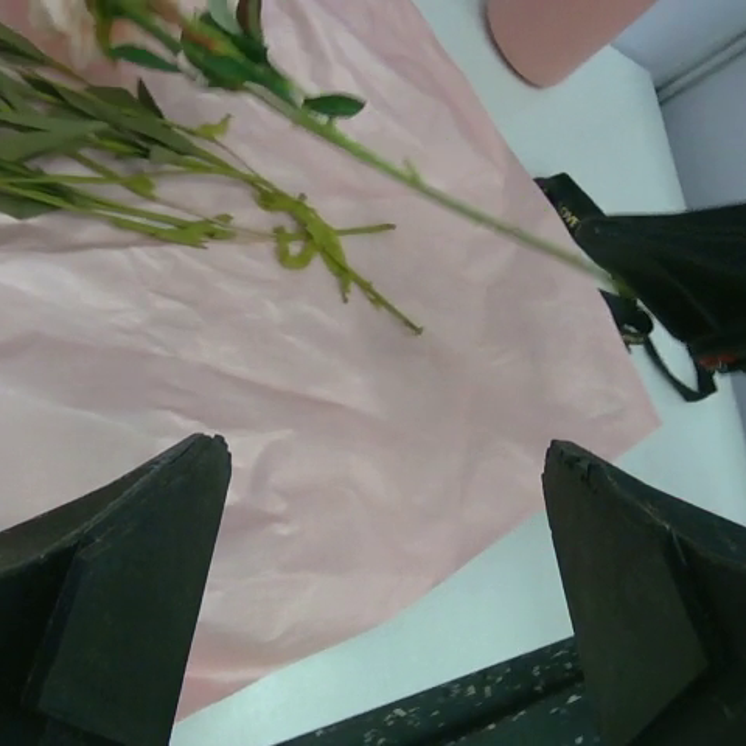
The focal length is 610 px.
**Question:** Estimate how far the pink paper @ column 64, row 345 sits to the left or right of the gripper tips.
A) 158 millimeters to the right
B) 158 millimeters to the left
**Answer:** B

**Question:** remaining gripper advance to the pink paper @ column 64, row 345?
A) 219 millimeters
B) 121 millimeters
C) 396 millimeters
**Answer:** B

